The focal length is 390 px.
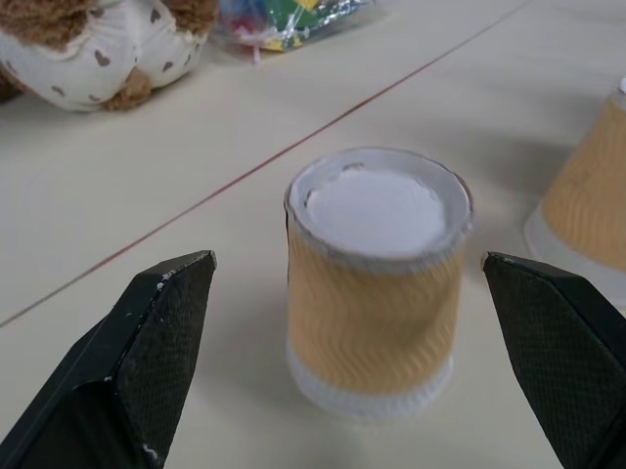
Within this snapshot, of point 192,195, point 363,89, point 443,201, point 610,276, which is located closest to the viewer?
point 443,201

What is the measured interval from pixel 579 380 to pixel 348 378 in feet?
0.23

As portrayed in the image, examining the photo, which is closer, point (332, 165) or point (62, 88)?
point (332, 165)

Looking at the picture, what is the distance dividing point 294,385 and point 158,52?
0.917 ft

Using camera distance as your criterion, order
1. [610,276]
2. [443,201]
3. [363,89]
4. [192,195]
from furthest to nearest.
[363,89], [192,195], [610,276], [443,201]

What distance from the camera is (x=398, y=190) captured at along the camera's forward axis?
0.385ft

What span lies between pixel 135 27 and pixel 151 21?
13mm

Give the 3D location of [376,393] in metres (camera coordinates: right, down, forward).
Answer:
(0.021, 0.052, 0.127)

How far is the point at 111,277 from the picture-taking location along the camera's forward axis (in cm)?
19.6

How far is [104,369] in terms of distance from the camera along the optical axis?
0.06 m

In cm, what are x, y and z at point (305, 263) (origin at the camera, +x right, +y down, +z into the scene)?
(-0.2, 0.8, 10.9)

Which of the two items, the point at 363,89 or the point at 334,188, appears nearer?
the point at 334,188

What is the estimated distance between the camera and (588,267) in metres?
0.17

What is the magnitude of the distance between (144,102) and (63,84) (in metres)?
0.06

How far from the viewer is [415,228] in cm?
10.6

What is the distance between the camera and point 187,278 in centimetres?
8.3

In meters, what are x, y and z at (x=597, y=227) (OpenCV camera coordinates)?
(0.121, -0.004, 0.162)

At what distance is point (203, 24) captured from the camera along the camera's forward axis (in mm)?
314

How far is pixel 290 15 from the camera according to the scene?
38.5 cm

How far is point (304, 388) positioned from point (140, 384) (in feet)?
0.29

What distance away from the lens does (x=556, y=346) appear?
72 mm

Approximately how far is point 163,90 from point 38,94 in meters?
0.10

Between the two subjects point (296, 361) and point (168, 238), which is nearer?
point (296, 361)
